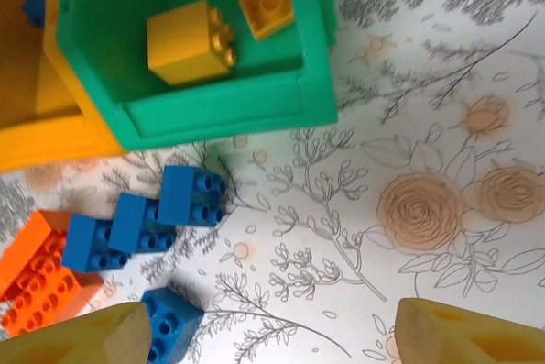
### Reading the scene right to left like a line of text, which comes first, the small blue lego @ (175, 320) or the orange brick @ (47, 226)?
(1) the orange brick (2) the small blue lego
(2)

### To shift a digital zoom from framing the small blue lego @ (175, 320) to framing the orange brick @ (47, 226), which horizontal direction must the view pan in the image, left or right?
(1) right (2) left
(2)

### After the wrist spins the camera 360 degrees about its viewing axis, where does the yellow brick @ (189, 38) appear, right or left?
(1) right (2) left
(2)

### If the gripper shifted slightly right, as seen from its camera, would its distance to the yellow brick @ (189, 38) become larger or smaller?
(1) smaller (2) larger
(2)

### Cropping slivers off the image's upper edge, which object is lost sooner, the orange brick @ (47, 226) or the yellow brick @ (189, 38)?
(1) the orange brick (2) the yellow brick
(2)

